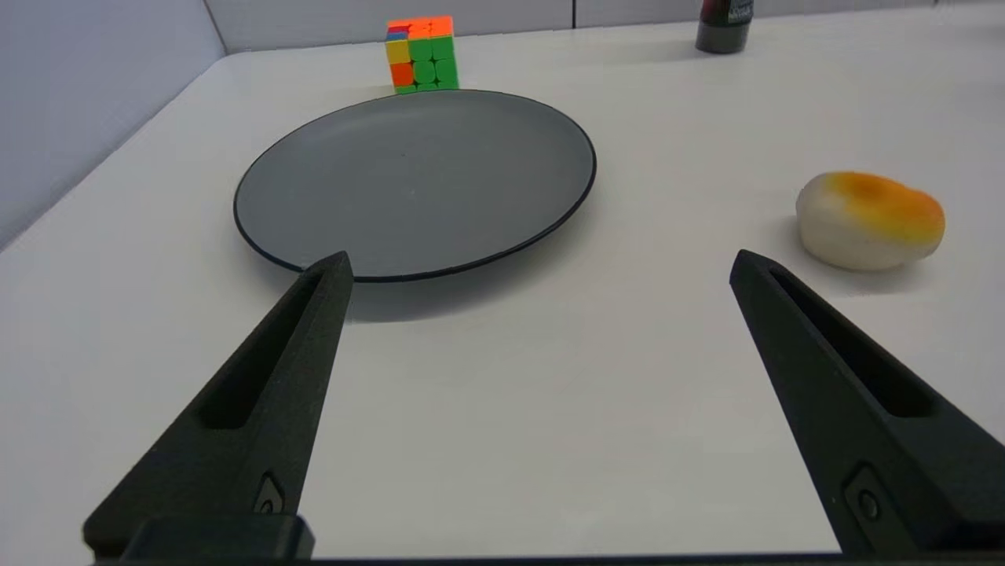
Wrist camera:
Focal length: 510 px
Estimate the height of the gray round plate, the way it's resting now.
0.8 inches

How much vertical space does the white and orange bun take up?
1.4 inches

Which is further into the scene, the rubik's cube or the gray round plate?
The rubik's cube

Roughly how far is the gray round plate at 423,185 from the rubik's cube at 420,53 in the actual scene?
5.8 inches

